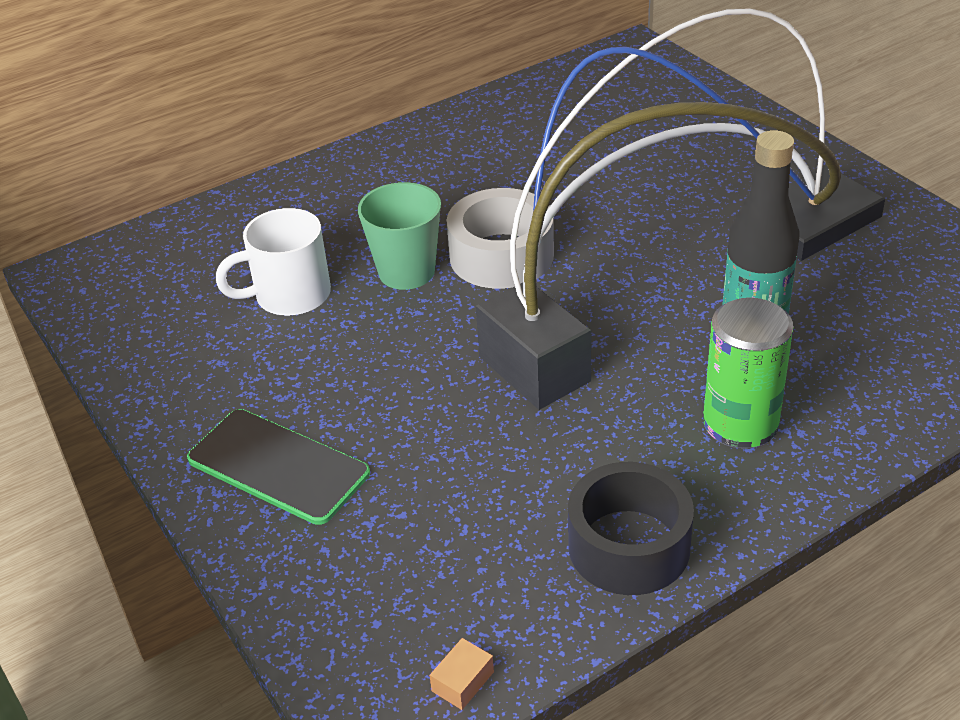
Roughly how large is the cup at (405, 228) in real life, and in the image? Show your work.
Real size ≈ 10.7 cm
Edge pixels: (391, 184), (424, 283)
Size in the image = √((424 - 391)² + (283 - 184)²) = 104 px
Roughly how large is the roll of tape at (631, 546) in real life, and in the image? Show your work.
Real size ≈ 10.8 cm
Edge pixels: (631, 462), (631, 594)
Size in the image = 594 - 462 = 132 px
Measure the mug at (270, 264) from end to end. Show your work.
Real size ≈ 10.8 cm
Edge pixels: (216, 273), (325, 255)
Size in the image = √((325 - 216)² + (273 - 255)²) = 110 px
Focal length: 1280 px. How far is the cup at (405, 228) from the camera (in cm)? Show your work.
Depth = focal length · real size / size in the image = 1280 · 10.7 / 104 = 131.7 cm
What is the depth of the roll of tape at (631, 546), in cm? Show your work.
Depth = focal length · real size / size in the image = 1280 · 10.8 / 132 = 104.7 cm
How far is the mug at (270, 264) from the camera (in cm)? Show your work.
Depth = focal length · real size / size in the image = 1280 · 10.8 / 110 = 125.7 cm
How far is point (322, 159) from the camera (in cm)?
149.2
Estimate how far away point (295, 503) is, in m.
1.081
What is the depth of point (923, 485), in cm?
109.4
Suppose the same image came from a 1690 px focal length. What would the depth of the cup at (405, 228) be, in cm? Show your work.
Depth = focal length · real size / size in the image = 1690 · 10.7 / 104 = 173.9 cm
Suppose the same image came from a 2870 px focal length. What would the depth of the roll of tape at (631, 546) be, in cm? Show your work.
Depth = focal length · real size / size in the image = 2870 · 10.8 / 132 = 234.8 cm
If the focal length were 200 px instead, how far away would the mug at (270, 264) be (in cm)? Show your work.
Depth = focal length · real size / size in the image = 200 · 10.8 / 110 = 19.6 cm
